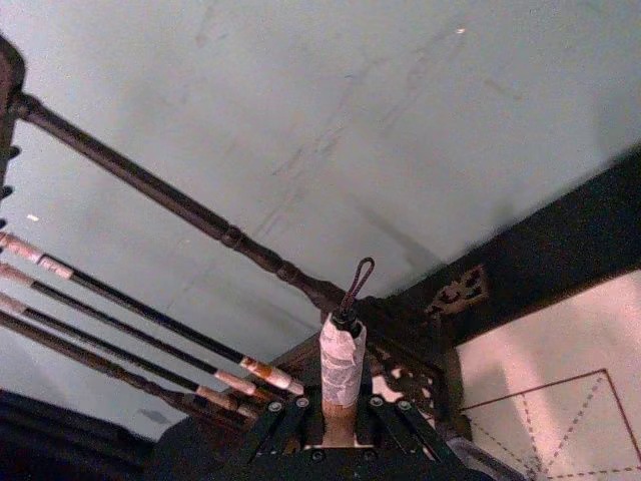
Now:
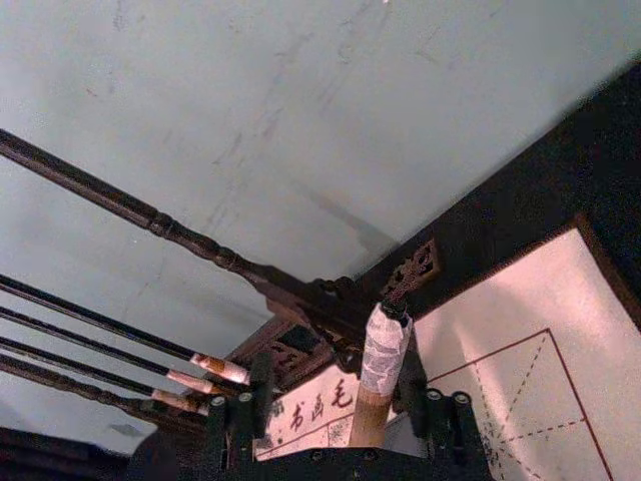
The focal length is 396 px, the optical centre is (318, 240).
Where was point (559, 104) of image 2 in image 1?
[627, 140]
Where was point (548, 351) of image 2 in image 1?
[604, 392]
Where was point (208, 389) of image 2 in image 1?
[252, 390]
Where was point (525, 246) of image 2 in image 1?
[582, 281]
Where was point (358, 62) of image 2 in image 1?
[425, 88]
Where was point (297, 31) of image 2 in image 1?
[369, 56]
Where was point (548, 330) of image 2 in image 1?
[605, 370]
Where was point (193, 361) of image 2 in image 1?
[242, 364]
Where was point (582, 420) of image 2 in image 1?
[638, 468]
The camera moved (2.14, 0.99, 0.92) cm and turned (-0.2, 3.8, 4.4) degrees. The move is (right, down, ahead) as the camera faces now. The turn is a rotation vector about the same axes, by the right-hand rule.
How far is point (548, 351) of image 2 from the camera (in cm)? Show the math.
In image 1: (604, 392)
Lens distortion: small
Corrected for the turn = (604, 392) rotated by (0.2, -3.8, -4.4) degrees = (576, 363)
Disparity in x = 576 - 548 = 28 px
Pixels from centre = 576 - 318 = 258 px
Depth = (focal length * move right - pixels from centre * move ahead) / disparity = (396 * 2.14 - 258 * 0.92) / 28 = (847.44 - 237.36) / 28 = 610.08 / 28 = 21.8 cm
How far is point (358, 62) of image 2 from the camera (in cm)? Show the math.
In image 1: (425, 88)
Lens distortion: small
Corrected for the turn = (425, 88) rotated by (0.2, -3.8, -4.4) degrees = (386, 82)
Disparity in x = 386 - 358 = 28 px
Pixels from centre = 386 - 318 = 68 px
Depth = (focal length * move right - pixels from centre * move ahead) / disparity = (396 * 2.14 - 68 * 0.92) / 28 = (847.44 - 62.56) / 28 = 784.88 / 28 = 28.0 cm
